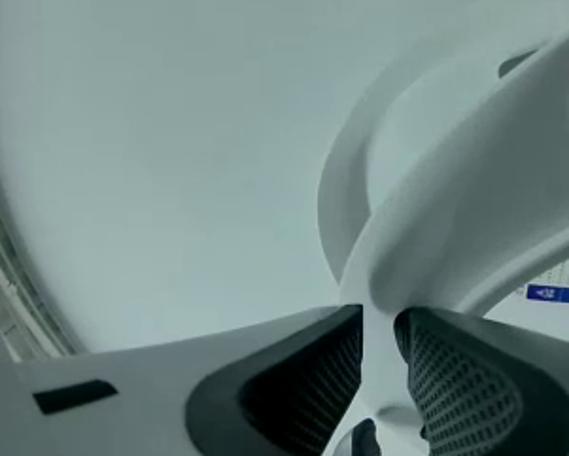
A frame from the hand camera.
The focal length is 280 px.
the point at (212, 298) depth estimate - 53.3 cm.
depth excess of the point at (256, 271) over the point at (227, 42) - 14.2 cm.
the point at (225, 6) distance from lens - 28.5 cm.
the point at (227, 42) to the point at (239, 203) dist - 20.1 cm.
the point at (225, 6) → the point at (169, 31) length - 9.9 cm.
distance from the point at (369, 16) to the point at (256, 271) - 36.6 cm.
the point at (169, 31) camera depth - 33.7 cm.
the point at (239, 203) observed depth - 39.9 cm.
